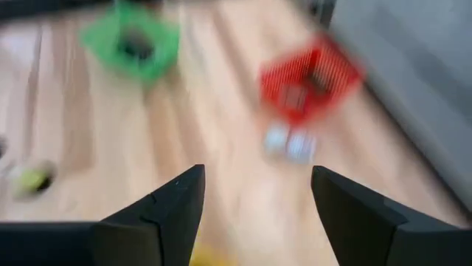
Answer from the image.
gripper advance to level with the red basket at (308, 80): 37.4 centimetres.
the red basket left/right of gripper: Right.
